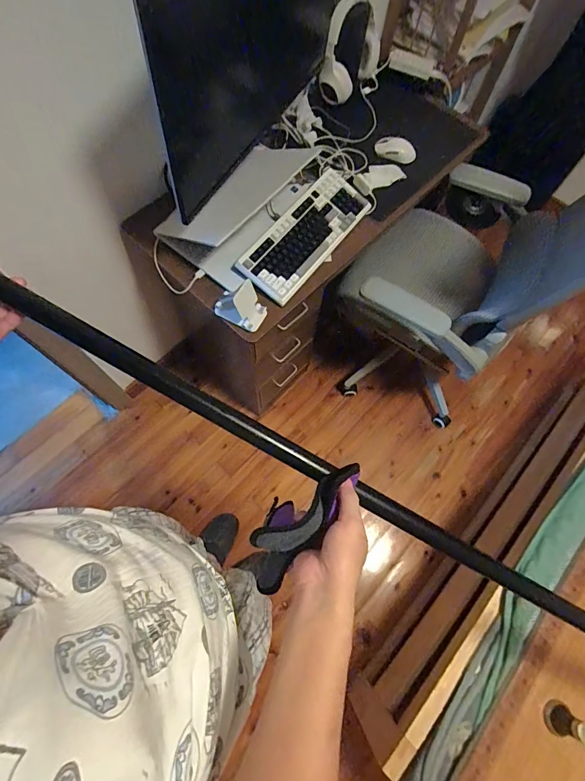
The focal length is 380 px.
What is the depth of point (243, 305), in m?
0.81
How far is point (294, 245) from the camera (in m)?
0.89
